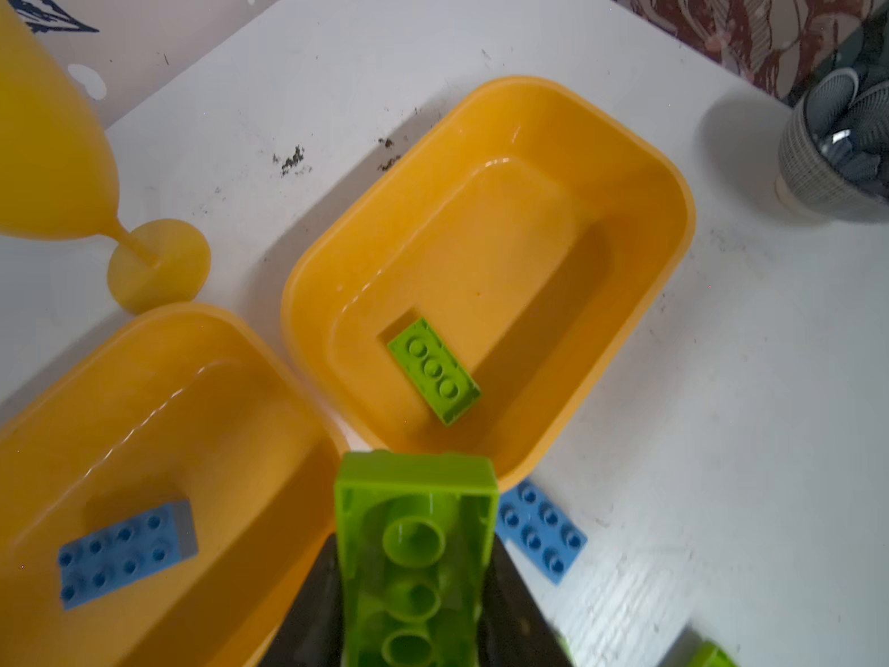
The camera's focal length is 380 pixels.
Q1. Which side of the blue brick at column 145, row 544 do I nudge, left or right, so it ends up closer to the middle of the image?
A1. left

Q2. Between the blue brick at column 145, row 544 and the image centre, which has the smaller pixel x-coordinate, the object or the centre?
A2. the object

